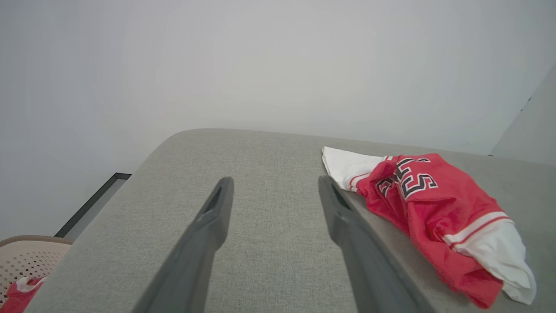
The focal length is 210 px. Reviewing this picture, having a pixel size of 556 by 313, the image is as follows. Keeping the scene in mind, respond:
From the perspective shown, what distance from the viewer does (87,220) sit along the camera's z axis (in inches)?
29.39

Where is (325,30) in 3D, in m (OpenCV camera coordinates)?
(0.123, -0.299, 0.527)

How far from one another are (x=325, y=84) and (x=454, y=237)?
0.468 metres

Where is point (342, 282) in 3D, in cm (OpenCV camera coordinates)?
(7.5, 14.8, 23.6)

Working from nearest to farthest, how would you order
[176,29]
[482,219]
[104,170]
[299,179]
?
1. [482,219]
2. [299,179]
3. [176,29]
4. [104,170]

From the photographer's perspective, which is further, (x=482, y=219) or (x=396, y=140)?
(x=396, y=140)

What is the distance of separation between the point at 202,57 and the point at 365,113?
19.42 inches

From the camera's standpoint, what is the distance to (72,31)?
53.0cm

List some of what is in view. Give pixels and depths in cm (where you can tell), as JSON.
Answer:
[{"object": "garment", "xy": [434, 209], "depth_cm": 24.8}, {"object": "perforated beige basket", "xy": [26, 261]}]

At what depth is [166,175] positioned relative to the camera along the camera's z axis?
0.372m

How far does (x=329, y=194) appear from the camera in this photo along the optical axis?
3.43 inches

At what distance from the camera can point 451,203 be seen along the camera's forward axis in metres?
0.241

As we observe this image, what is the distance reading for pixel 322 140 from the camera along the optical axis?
49.8cm

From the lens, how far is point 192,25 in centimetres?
52.5

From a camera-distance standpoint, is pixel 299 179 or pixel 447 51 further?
pixel 447 51

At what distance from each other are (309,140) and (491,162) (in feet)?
1.357

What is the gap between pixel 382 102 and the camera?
62.6 cm

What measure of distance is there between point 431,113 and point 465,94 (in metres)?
0.105
